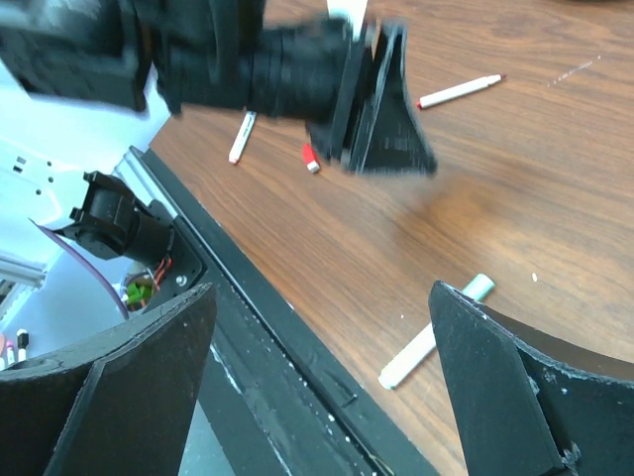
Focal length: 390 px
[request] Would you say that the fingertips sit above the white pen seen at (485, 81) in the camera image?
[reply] No.
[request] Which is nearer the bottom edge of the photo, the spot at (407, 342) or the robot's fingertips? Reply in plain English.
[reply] The spot at (407, 342) is closer to the bottom edge than the robot's fingertips.
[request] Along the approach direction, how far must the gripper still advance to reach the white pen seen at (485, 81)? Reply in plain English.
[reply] In the gripper's forward direction, the gap from the tips to the white pen seen at (485, 81) measures 0.287 m.
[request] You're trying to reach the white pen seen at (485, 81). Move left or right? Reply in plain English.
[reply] The lateral correction needed for the white pen seen at (485, 81) is to the right.
